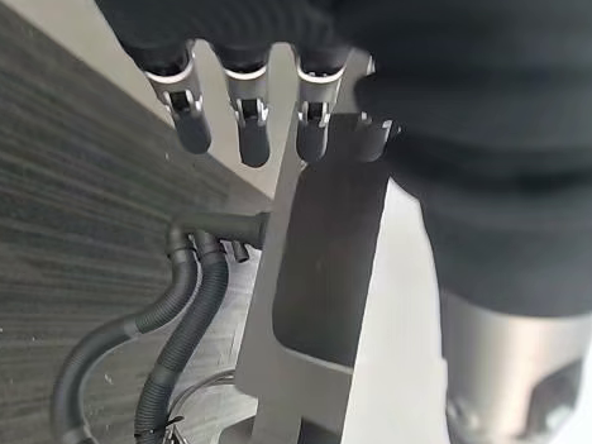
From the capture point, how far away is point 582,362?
6.3 cm

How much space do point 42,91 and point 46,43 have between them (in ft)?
0.273

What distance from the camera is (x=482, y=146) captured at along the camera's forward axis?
0.173ft

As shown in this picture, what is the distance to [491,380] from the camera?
0.067 metres

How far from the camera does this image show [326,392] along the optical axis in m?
0.323

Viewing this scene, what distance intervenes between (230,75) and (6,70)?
0.728 meters

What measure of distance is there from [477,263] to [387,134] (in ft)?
0.310

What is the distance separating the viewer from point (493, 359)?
0.065 m

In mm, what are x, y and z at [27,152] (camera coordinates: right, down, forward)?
(-463, -120, 710)

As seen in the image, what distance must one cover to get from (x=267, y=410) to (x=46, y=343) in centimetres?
62.6

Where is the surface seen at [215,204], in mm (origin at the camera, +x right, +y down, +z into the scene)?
(-234, -53, 1168)

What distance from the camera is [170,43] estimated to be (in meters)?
0.096

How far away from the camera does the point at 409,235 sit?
23.5cm

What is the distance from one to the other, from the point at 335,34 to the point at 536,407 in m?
0.072

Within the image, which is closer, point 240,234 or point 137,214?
point 240,234

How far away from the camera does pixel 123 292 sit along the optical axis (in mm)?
916

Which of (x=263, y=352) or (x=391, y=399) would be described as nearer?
(x=391, y=399)

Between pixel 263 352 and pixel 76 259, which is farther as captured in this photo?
pixel 76 259

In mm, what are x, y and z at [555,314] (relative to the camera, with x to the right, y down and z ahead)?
(40, 14, 58)

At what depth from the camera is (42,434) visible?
30.73 inches

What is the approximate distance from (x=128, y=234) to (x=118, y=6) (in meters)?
0.903

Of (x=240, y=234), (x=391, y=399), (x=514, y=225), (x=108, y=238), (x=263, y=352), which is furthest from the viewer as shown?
(x=108, y=238)

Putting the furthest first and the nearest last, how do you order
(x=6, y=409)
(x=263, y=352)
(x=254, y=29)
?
1. (x=6, y=409)
2. (x=263, y=352)
3. (x=254, y=29)
